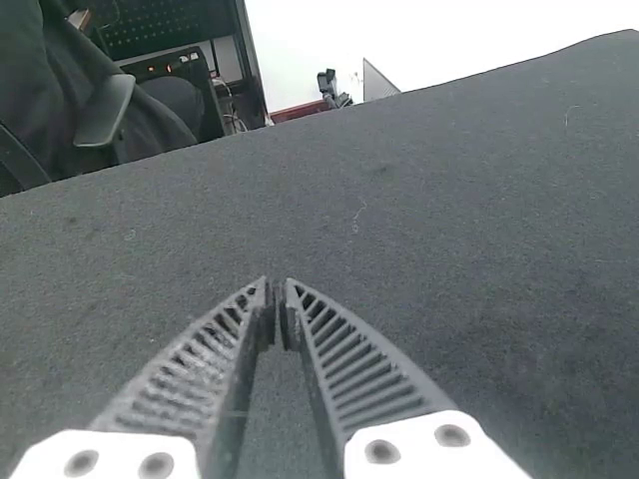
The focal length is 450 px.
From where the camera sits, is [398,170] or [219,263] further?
[398,170]

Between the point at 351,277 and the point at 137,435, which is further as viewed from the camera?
the point at 351,277

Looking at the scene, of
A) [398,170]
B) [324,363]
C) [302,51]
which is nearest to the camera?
[324,363]

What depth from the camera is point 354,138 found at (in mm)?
400

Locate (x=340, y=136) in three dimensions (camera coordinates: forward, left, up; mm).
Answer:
(404, -25, 88)

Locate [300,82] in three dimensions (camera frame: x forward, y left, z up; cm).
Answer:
(185.9, 5.5, 62.3)

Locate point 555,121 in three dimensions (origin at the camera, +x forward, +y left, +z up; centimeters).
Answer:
(37.7, -20.1, 9.4)

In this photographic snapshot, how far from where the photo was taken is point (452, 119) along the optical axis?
15.76 inches

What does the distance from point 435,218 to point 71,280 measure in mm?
255

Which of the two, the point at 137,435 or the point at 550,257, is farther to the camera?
the point at 550,257

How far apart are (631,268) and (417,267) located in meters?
0.119

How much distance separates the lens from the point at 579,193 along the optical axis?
0.311 meters

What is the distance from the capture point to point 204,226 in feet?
1.108

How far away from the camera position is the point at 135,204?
37.0 centimetres

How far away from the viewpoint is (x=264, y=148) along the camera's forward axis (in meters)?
0.407

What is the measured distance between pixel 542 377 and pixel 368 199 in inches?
6.51

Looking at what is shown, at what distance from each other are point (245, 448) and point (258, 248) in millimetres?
134

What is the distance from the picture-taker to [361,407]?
9.4 cm

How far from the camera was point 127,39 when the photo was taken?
166.9 cm

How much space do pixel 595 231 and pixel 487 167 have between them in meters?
0.089

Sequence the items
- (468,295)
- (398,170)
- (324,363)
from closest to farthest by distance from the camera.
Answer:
(324,363)
(468,295)
(398,170)

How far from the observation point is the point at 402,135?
392 millimetres

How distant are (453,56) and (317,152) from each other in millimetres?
854
